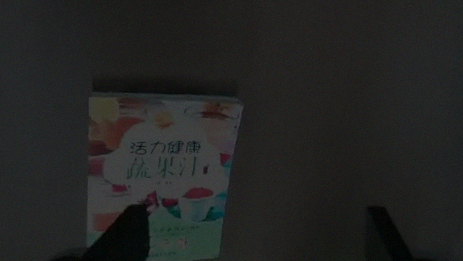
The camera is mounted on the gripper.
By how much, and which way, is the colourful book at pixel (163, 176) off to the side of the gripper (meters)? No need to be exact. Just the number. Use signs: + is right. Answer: -0.14
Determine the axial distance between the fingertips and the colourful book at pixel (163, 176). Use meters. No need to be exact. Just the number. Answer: 0.29
